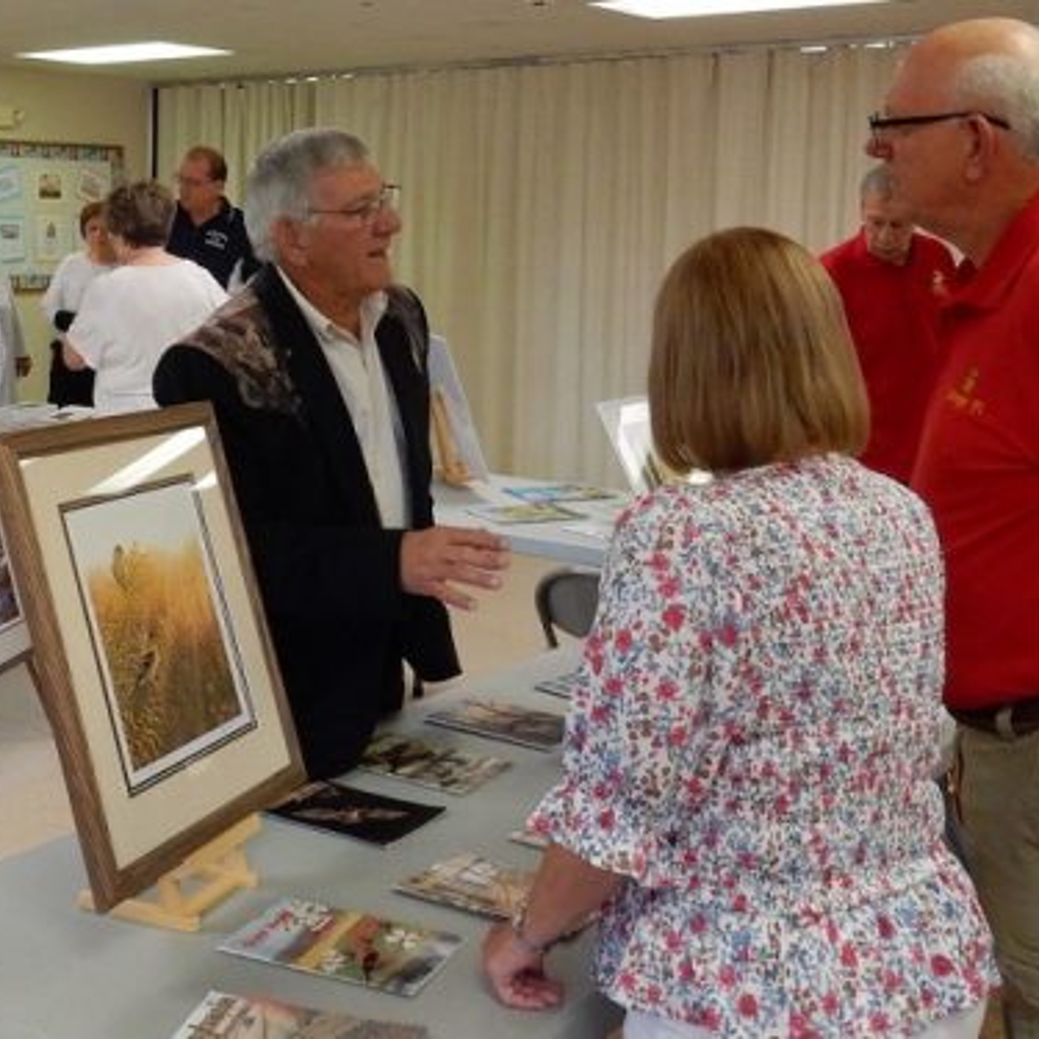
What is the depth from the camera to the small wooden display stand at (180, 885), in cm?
154.5
